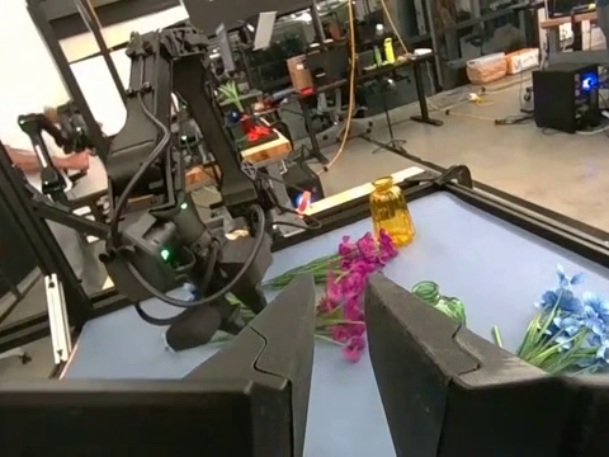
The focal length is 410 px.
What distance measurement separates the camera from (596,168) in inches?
99.26

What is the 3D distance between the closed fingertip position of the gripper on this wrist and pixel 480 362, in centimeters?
4.9

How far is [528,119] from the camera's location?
373.6 centimetres

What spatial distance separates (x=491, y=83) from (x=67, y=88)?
15.672 feet

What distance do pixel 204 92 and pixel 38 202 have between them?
0.331 m

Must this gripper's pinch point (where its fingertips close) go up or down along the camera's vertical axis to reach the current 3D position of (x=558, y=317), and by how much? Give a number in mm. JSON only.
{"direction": "down", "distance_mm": 69}

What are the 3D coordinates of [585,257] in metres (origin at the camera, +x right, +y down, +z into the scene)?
(0.352, 0.036, 0.507)

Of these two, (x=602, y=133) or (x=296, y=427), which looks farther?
(x=602, y=133)

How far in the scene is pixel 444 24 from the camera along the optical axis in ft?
16.597

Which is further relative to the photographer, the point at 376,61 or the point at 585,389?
the point at 376,61

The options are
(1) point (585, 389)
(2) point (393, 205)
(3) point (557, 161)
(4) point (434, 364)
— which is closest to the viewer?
(1) point (585, 389)

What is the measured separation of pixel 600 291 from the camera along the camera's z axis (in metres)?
0.447

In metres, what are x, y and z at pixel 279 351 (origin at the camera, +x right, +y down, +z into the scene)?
(-0.004, 0.019, 0.065)

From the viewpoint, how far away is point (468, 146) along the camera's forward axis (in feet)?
11.691

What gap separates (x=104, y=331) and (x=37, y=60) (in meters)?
3.328

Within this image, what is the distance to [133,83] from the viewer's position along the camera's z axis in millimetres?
493

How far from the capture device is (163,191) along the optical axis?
1.415ft

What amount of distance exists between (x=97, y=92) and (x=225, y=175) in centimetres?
346.8

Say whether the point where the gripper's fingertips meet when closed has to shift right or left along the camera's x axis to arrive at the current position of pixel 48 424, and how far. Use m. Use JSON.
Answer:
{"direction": "left", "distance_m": 0.033}

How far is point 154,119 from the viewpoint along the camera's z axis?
448 mm

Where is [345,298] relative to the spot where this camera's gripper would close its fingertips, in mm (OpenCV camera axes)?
(41, 72, 415)

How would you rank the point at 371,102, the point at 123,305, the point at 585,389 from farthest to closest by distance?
the point at 371,102
the point at 123,305
the point at 585,389

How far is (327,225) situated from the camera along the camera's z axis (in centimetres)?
79.7

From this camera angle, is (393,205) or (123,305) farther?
(123,305)

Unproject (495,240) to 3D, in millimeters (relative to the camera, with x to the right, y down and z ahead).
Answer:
(284, 18, 606)

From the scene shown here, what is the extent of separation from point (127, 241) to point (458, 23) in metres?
5.772

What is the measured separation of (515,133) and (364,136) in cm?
168.4
